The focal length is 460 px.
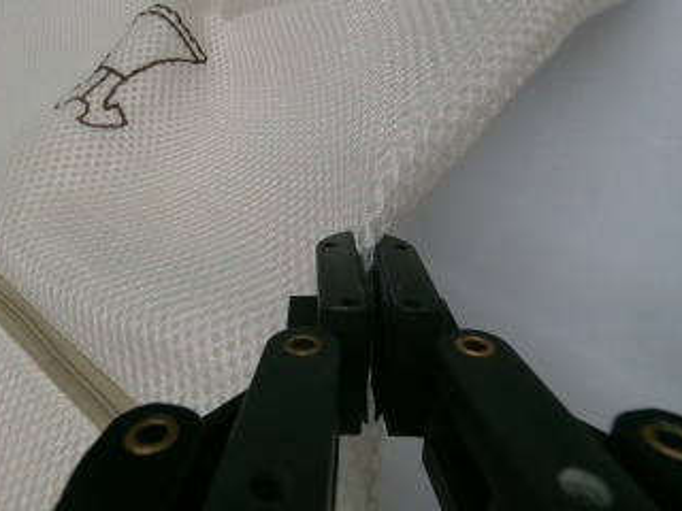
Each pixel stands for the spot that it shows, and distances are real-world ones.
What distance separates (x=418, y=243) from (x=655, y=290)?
0.07 m

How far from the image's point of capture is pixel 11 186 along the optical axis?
0.20 meters

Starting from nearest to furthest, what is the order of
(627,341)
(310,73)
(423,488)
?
(423,488)
(627,341)
(310,73)

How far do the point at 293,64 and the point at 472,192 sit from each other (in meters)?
0.09

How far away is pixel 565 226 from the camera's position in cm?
16.3

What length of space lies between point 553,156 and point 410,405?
0.443ft

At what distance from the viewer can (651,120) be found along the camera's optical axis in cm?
17.8

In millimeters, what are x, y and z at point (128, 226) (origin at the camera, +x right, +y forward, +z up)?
(-84, 179, 11)

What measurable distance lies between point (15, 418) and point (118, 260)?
0.06 meters

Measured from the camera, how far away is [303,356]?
0.229 ft

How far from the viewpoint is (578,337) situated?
144 mm

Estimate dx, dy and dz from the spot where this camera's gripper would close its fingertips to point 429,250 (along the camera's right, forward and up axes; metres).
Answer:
(0.028, 0.055, 0.008)

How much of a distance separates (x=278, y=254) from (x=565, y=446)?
119mm

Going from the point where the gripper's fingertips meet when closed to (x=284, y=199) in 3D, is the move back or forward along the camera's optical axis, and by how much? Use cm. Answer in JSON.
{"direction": "forward", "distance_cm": 5.5}

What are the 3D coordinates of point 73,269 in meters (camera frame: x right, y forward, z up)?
(-0.101, 0.170, -0.005)

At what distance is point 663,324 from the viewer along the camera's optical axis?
0.464 ft

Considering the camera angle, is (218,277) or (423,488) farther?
(218,277)

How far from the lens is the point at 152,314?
150 mm

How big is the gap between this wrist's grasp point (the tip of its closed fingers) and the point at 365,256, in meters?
0.008

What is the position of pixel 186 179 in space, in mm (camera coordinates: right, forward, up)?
(-63, 186, 31)

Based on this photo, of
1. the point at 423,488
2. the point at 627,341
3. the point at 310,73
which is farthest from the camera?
the point at 310,73

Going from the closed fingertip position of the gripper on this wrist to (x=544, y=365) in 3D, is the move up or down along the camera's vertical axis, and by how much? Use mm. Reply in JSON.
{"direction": "down", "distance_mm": 27}

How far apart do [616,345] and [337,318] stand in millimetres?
103

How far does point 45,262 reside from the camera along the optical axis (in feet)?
0.57

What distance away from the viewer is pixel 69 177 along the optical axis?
0.19m

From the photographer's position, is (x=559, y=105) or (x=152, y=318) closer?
(x=152, y=318)

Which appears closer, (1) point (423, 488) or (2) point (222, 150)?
(1) point (423, 488)
